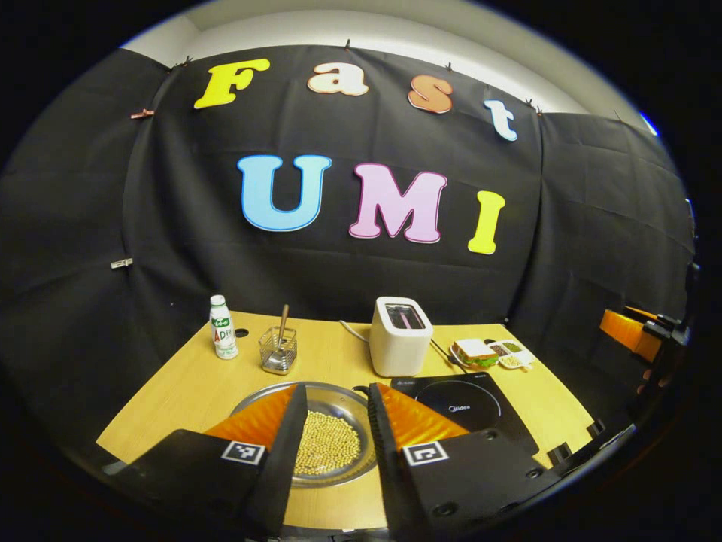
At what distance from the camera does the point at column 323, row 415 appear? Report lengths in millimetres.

414 millimetres

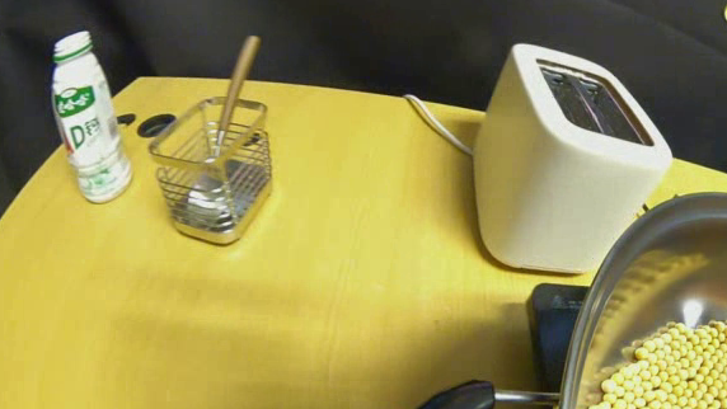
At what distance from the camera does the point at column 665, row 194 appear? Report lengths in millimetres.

476 millimetres

